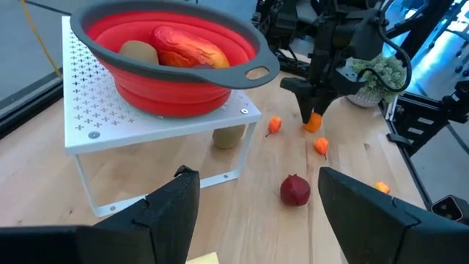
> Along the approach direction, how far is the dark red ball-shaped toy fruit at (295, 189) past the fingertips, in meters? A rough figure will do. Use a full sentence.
Along the tool axis, the dark red ball-shaped toy fruit at (295, 189) sits beyond the tool tip by 0.21 m.
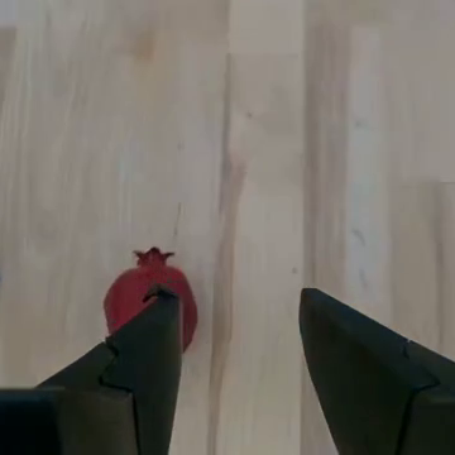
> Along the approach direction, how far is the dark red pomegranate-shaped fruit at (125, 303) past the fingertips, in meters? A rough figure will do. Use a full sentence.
Along the tool axis, the dark red pomegranate-shaped fruit at (125, 303) sits beyond the tool tip by 0.07 m.
